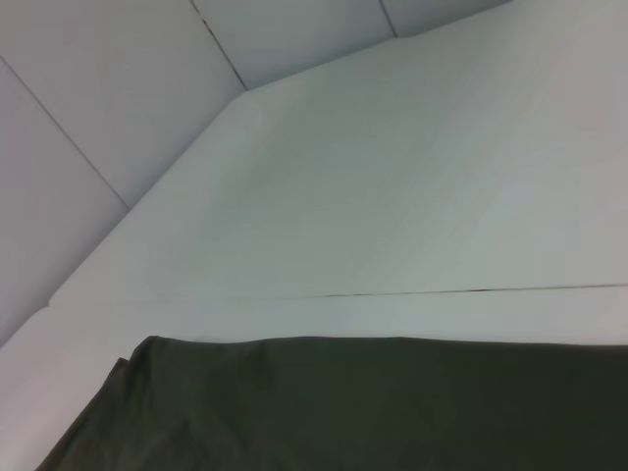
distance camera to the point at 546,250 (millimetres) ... 448
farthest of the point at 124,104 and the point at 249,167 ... point at 124,104
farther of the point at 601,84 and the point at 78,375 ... point at 78,375
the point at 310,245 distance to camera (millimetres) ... 631
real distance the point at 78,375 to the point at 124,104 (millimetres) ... 543
